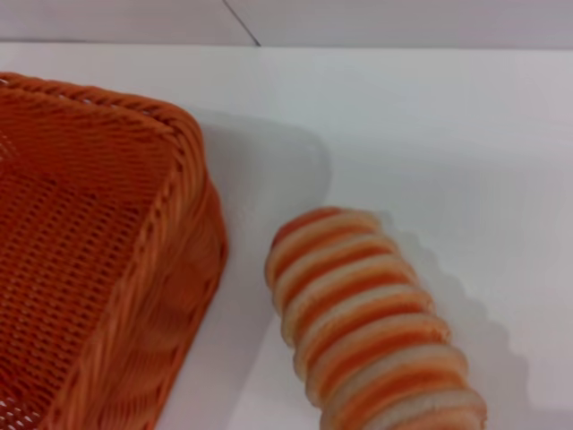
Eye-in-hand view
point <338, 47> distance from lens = 34.4 centimeters
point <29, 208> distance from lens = 39.8 centimeters
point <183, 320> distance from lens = 29.0 centimeters
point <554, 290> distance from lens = 25.0 centimeters
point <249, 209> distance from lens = 33.3 centimeters
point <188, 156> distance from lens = 24.1 centimeters
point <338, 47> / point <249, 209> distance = 11.7 centimeters
